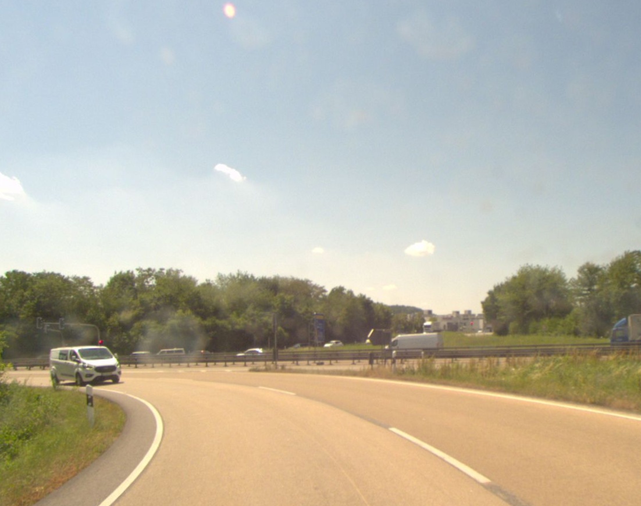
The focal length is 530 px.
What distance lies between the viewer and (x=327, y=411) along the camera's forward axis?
12554 millimetres

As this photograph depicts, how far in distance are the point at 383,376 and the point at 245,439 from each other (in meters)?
11.4

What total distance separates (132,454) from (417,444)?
200 inches

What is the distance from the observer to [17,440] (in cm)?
985

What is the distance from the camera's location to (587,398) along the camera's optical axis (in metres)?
11.1

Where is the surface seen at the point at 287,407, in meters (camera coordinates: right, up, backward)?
(-0.82, -4.19, -13.87)

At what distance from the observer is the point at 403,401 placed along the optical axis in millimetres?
13642

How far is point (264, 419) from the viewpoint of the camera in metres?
12.1

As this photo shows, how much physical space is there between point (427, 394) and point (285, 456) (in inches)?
305

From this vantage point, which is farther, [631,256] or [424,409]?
[631,256]

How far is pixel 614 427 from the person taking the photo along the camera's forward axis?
811 centimetres

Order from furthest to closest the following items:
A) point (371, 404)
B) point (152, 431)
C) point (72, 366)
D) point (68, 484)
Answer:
point (72, 366)
point (371, 404)
point (152, 431)
point (68, 484)

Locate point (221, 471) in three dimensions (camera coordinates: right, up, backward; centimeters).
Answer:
(-140, -314, -731)

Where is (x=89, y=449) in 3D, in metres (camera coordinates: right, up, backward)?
(-4.24, -3.69, -9.76)

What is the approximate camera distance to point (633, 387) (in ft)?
35.4

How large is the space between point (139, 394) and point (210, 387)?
2.72m

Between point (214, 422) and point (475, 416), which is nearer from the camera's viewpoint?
point (475, 416)

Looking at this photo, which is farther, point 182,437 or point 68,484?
point 182,437

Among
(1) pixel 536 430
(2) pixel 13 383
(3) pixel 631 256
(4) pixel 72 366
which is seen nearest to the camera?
(1) pixel 536 430

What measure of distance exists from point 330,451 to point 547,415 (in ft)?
15.9

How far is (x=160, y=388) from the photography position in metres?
23.4

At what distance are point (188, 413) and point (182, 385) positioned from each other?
33.0ft

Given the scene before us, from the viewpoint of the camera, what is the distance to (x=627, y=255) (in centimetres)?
7709
